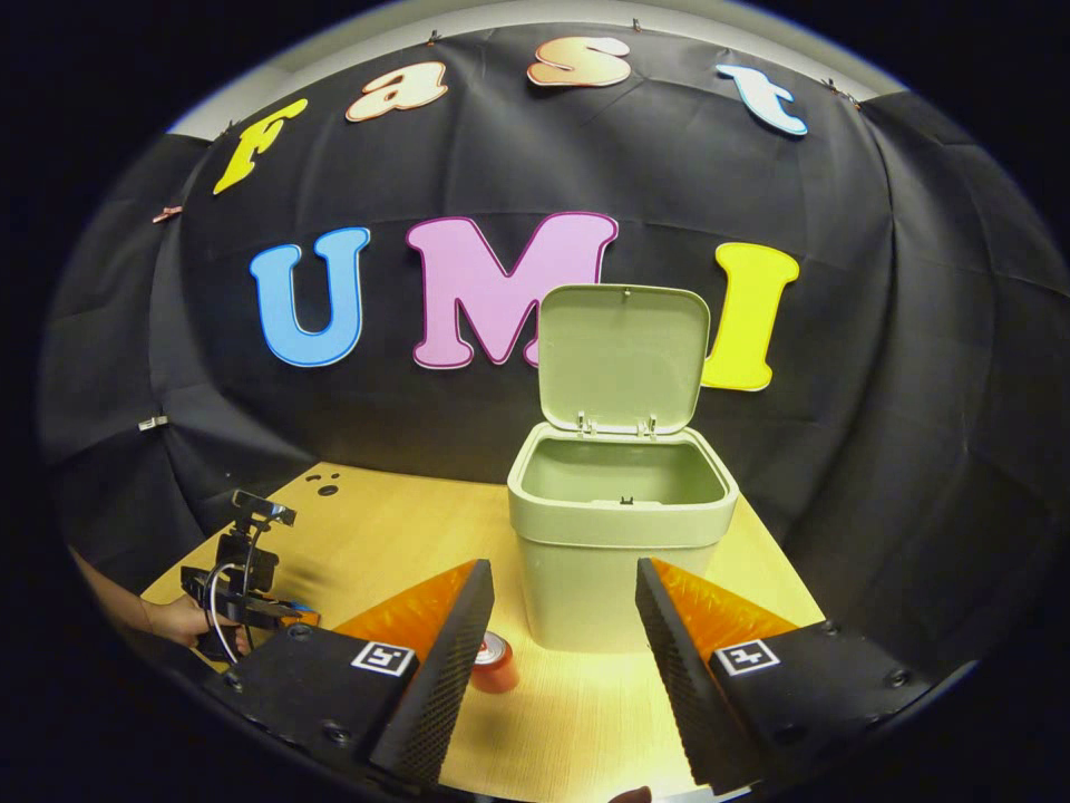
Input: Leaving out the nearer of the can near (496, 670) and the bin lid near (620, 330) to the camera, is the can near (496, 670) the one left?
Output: no
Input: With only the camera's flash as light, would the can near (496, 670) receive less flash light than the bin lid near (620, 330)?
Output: no
